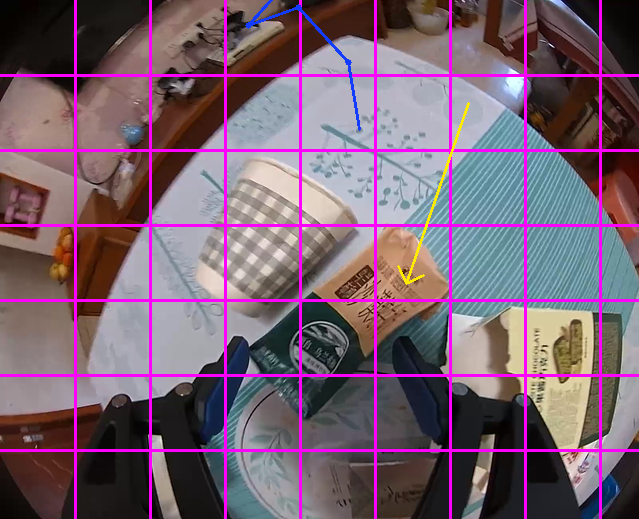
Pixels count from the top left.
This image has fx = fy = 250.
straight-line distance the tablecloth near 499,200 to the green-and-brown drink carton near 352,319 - 0.136 m
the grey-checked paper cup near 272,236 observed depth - 0.133 m
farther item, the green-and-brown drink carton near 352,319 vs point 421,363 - the green-and-brown drink carton near 352,319
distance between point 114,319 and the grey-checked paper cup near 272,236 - 0.282 m
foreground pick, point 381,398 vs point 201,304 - point 381,398
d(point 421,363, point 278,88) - 0.273 m
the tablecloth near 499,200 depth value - 0.134 m
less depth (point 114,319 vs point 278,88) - point 278,88
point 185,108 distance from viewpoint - 0.724 m
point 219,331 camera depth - 0.182 m
